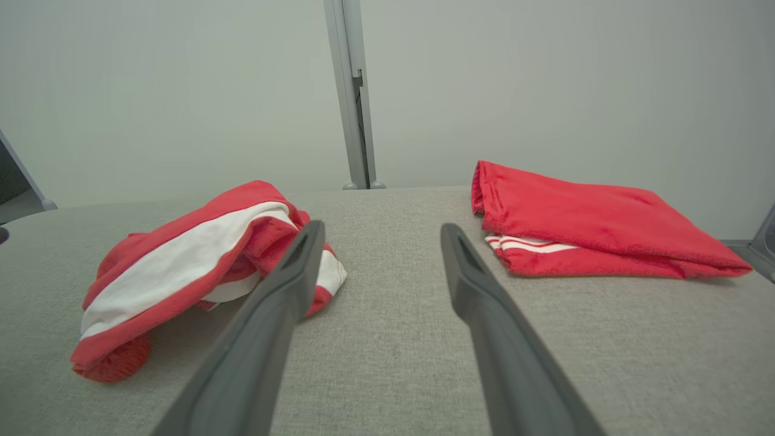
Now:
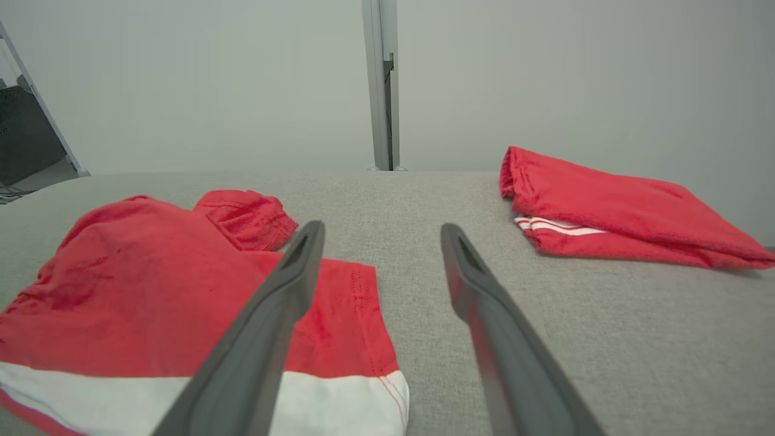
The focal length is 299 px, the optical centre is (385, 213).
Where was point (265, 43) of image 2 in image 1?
[230, 64]
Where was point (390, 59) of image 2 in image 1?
[358, 75]
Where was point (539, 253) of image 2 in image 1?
[510, 274]
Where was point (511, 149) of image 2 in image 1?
[480, 163]
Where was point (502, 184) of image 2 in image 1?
[473, 200]
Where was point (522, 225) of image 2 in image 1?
[492, 244]
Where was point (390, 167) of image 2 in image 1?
[366, 183]
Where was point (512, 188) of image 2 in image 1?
[482, 204]
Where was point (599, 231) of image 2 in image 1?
[570, 247]
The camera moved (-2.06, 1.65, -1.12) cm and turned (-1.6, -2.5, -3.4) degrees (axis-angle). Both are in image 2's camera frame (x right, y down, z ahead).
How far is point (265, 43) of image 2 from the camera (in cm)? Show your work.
Match in image 1: (230, 64)
Lens distortion: small
Corrected for the turn = (230, 64) rotated by (1.6, 2.5, 3.4) degrees = (253, 48)
Disparity in x = 253 − 265 = -12 px
Pixels from centre = 253 − 385 = -132 px
Depth = (focal length × move right − pixels from centre × move ahead) / disparity = (299 × (-2.06) − (-132) × (-1.12)) / (-12) = (-615.94 − 147.84) / (-12) = -763.78 / (-12) = 63.6 cm
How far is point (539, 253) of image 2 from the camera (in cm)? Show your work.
Match in image 1: (510, 274)
Lens distortion: small
Corrected for the turn = (510, 274) rotated by (1.6, 2.5, 3.4) degrees = (521, 274)
Disparity in y = 274 − 253 = 21 px
Pixels from centre = 274 − 213 = 61 px
Depth = (focal length × move down − pixels from centre × move ahead) / disparity = (299 × 1.65 − 61 × (-1.12)) / 21 = (493.35 − (-68.32)) / 21 = 561.67 / 21 = 26.7 cm
